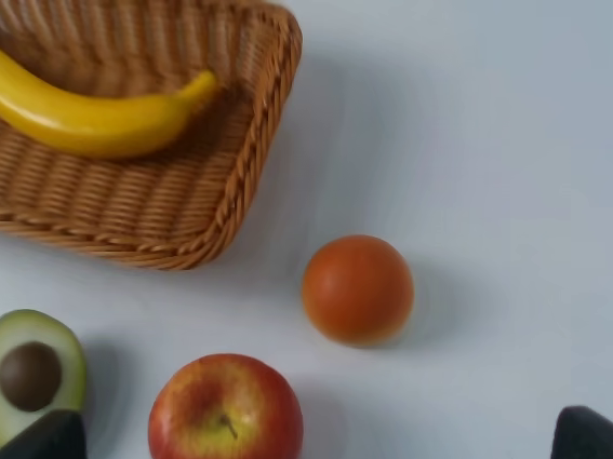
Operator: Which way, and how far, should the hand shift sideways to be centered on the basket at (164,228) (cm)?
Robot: Left by 8.7 centimeters
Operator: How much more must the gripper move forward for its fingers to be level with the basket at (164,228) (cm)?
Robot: About 30.5 centimeters
